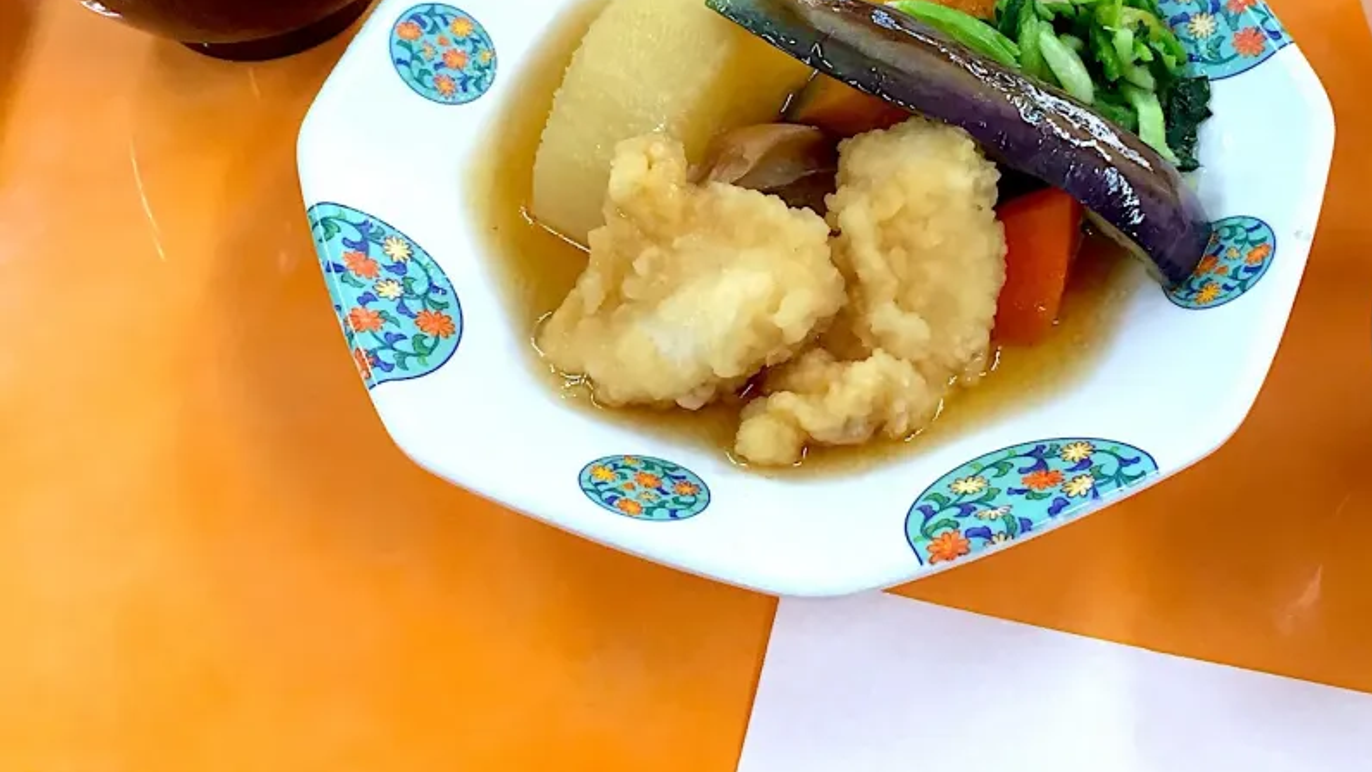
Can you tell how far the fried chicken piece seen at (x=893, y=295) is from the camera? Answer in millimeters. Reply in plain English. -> The depth is 422 millimeters.
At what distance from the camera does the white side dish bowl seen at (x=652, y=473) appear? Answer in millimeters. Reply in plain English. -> About 400 millimeters from the camera.
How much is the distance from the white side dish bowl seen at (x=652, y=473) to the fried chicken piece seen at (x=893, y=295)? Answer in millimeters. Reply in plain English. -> approx 61 millimeters
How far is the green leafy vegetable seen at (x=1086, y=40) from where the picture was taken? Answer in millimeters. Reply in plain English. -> 449 millimeters from the camera.
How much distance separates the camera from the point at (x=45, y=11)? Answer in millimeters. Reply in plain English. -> That's 488 millimeters.
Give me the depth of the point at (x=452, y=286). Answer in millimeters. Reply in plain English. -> The camera is 423 millimeters from the point at (x=452, y=286).
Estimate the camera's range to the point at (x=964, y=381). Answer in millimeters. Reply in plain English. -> The depth is 432 millimeters.
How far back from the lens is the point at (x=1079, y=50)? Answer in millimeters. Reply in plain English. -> 449 millimeters.
